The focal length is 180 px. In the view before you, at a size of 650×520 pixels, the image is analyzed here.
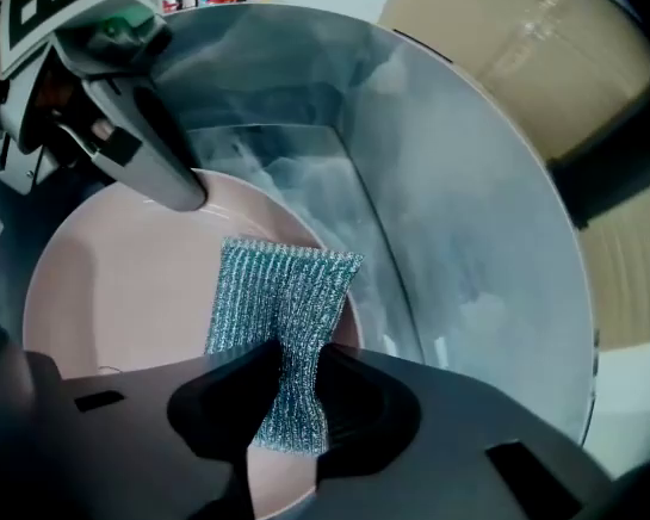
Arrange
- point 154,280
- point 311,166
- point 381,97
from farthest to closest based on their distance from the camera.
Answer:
point 311,166
point 381,97
point 154,280

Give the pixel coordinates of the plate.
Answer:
(119, 299)

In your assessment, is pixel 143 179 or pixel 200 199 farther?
pixel 200 199

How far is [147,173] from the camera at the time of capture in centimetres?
6.3

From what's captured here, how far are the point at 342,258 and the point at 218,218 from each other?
93 mm

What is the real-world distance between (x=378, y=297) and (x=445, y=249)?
0.216 ft

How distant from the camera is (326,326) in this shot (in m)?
0.103

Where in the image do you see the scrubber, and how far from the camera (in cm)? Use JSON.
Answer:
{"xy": [282, 288], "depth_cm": 11.2}

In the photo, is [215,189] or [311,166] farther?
[311,166]

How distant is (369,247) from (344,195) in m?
0.058

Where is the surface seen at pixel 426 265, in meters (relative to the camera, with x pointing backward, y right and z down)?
(-0.132, 0.078, 0.005)

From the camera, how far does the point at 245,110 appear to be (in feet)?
0.483

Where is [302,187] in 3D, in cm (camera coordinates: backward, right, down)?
(-16.2, -2.1, -6.8)

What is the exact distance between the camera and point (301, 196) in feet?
0.519

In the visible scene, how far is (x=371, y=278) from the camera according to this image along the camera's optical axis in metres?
0.156

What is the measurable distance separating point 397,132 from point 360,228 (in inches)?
3.45

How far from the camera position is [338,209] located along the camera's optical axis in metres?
0.167

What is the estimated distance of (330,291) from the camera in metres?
0.108

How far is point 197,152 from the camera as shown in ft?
0.451
